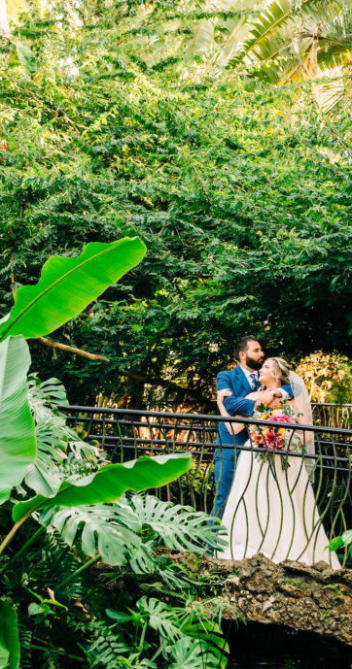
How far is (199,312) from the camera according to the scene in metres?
12.1

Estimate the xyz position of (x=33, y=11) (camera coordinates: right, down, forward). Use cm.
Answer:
(-217, -487, 1495)

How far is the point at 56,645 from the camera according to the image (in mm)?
6377

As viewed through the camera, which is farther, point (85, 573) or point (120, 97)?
point (120, 97)

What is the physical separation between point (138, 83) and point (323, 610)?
8375 mm

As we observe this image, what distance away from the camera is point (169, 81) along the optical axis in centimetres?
1459

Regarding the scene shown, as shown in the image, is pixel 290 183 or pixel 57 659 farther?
pixel 290 183

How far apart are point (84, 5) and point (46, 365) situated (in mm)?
5630

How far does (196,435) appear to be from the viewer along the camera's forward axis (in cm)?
1308

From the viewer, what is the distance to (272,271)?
459 inches

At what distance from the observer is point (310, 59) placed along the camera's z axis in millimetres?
21671

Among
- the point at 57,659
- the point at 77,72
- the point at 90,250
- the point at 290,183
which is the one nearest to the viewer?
the point at 90,250

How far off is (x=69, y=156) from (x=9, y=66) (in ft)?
6.12

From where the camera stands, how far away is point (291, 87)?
49.9 feet

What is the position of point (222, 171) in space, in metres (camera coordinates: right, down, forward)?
(0.58, -2.08, 12.74)

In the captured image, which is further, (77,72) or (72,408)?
(77,72)

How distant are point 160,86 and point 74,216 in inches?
114

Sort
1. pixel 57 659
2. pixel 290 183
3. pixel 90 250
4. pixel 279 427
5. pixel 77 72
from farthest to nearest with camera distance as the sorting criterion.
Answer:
pixel 77 72 > pixel 290 183 > pixel 279 427 > pixel 57 659 > pixel 90 250

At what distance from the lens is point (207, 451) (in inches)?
509

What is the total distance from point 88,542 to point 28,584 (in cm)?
108

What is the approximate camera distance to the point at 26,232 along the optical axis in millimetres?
13532

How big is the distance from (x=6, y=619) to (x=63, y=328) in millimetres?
8542

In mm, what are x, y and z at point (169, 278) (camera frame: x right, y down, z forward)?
(-81, -733, 13079)
